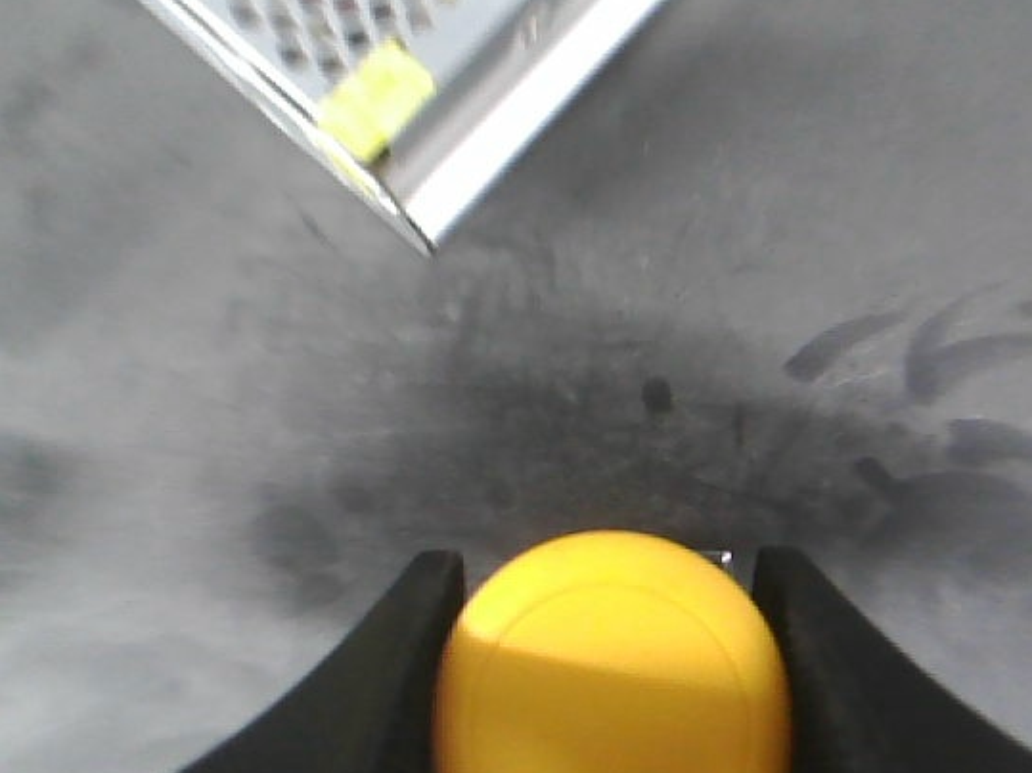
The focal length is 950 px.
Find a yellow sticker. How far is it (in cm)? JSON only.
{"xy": [380, 96], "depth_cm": 15.2}
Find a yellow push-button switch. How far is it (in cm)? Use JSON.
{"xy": [609, 714], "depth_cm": 9.6}
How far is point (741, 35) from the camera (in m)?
0.195
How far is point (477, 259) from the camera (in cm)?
18.8
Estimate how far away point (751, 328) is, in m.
0.186
